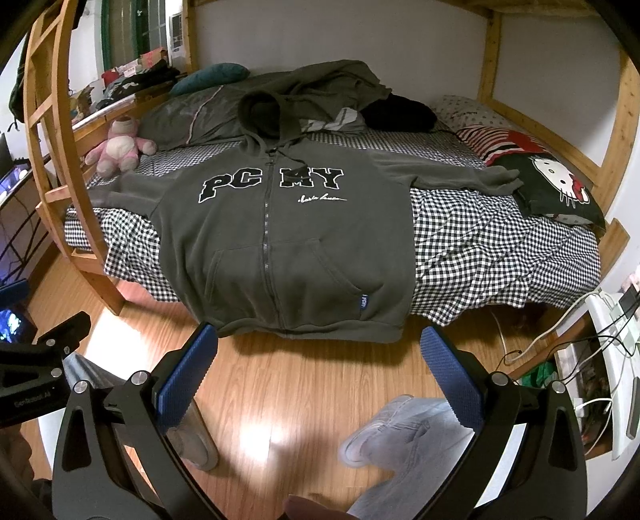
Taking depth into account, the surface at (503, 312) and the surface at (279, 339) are 96.1 cm apart.
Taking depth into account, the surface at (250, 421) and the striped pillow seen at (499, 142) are 136.5 cm apart.
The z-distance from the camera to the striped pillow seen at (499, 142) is 70.1 cm.
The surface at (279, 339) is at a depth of 83.6 cm.
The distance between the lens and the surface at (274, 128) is 73.5 cm.
